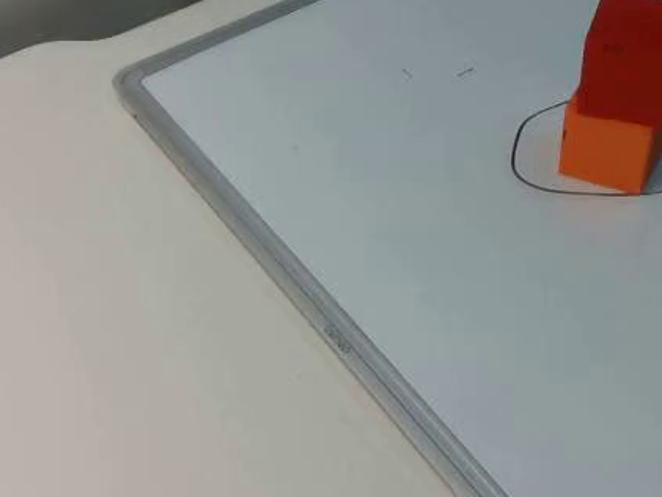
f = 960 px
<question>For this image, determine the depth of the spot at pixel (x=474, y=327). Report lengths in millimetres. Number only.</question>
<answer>504</answer>
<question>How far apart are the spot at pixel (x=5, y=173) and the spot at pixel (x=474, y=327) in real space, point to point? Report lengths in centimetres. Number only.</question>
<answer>32.6</answer>
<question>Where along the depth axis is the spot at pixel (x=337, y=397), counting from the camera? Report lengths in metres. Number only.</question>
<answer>0.489</answer>
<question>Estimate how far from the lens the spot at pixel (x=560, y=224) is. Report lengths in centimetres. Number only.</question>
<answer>54.7</answer>
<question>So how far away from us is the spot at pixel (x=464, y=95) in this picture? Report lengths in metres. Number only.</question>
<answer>0.636</answer>
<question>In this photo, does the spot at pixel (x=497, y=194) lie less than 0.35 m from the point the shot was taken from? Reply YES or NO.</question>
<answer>NO</answer>
